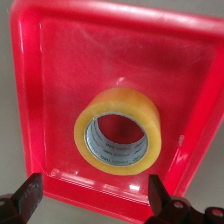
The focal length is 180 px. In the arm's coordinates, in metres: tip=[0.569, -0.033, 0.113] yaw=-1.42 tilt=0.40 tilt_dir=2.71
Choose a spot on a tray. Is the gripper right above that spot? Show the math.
Tray: at (33, 107)
Spot straight below the gripper: (118, 118)
Error right in the image ≈ -0.128 m
Error up in the image ≈ 0.014 m
Image right, in the arm's axes = (cos(yaw), sin(yaw)) = (cos(-1.42), sin(-1.42)) = (0.150, -0.989)
Image up, in the arm's axes = (-sin(yaw), cos(yaw)) = (0.989, 0.150)
Move = error right × image right + error up × image up = -0.128 × (0.150, -0.989) + 0.014 × (0.989, 0.150) = (-0.005, 0.129) m
Target = tip + move = (0.569, -0.033) + (-0.005, 0.129) = (0.564, 0.096) m
Distance to move = √((-0.005)² + 0.129²) = 0.129 m
Lined up (within 0.02 m)? 0.129 ≥ 0.02, so no
